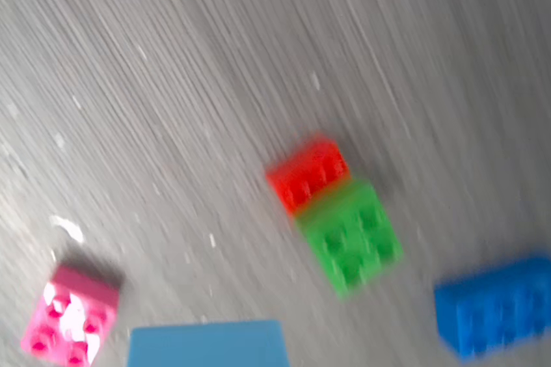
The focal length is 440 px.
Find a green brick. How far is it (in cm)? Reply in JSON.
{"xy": [346, 228], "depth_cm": 17.0}
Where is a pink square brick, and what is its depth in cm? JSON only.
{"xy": [77, 309], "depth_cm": 18.3}
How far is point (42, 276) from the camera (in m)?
0.197
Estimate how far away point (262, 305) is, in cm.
21.4
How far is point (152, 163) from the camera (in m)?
0.191
